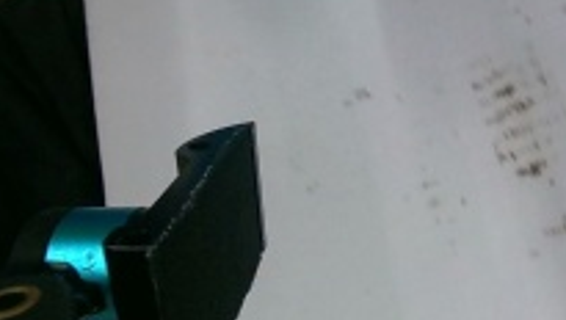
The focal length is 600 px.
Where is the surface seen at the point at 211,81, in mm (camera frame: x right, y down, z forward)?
(-41, -48, 374)

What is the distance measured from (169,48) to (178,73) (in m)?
0.019

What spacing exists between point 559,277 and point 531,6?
0.491 ft

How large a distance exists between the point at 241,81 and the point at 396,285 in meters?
0.151

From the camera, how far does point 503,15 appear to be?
32.0 centimetres

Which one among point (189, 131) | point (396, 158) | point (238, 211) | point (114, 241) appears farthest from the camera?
point (189, 131)

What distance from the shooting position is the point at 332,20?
357 mm

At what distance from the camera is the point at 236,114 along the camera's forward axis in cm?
36.3

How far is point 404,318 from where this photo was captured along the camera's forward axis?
30.2cm

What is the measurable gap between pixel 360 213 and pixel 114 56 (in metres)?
0.192

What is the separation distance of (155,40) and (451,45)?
18.6 cm

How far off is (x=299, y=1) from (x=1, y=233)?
223 millimetres

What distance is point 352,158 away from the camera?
0.331m

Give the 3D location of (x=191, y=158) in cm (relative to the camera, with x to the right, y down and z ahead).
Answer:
(-1.3, 0.0, 9.3)

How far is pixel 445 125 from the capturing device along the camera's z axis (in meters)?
0.317

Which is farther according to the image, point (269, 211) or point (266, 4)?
point (266, 4)

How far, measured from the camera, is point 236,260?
3.68 inches

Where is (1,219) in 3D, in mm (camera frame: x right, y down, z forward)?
(-163, 34, 397)

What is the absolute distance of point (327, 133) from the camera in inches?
13.39

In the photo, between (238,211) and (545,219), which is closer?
(238,211)

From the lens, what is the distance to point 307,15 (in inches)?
14.30

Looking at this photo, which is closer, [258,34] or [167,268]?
[167,268]

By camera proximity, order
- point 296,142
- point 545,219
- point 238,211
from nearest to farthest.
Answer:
point 238,211
point 545,219
point 296,142
